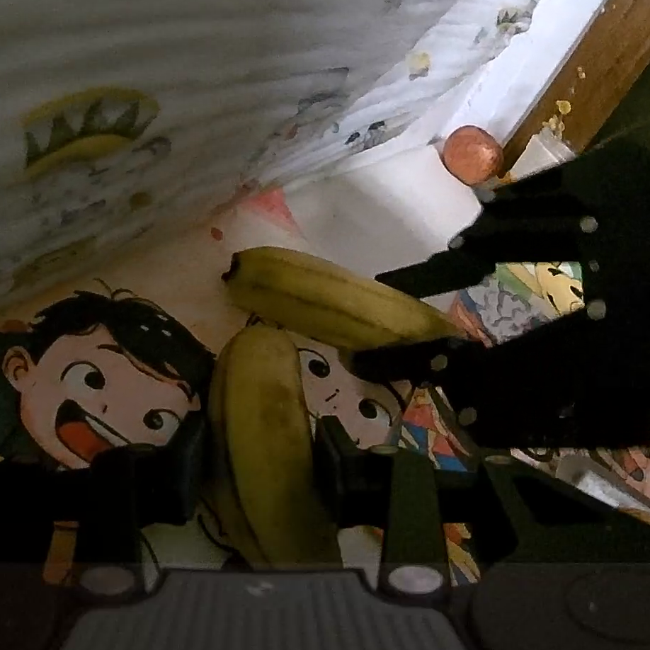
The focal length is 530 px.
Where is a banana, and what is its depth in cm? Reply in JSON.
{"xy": [305, 293], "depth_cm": 21.1}
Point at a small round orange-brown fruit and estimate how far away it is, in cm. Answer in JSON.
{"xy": [470, 156], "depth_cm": 49.8}
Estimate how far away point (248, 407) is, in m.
0.147
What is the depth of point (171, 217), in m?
0.180
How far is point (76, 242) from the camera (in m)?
0.136
